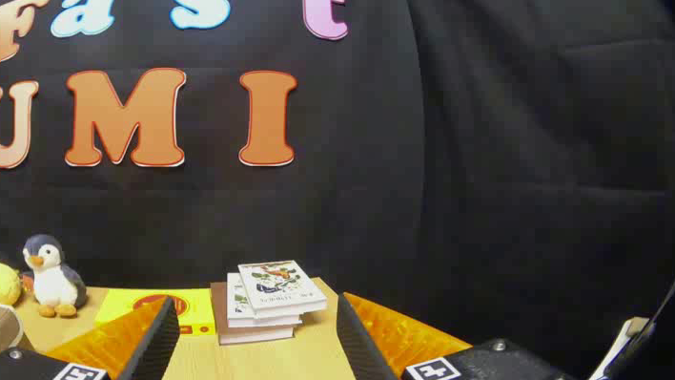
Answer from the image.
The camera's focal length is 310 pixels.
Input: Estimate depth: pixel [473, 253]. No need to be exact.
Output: 102 cm
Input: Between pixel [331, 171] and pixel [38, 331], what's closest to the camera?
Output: pixel [38, 331]
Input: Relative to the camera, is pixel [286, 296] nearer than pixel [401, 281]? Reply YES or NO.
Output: YES
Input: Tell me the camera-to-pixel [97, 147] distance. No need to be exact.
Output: 68 cm
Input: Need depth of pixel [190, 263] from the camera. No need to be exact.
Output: 82 cm
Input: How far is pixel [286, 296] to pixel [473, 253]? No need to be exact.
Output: 72 cm
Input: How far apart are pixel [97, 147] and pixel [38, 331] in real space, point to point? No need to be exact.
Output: 60 cm
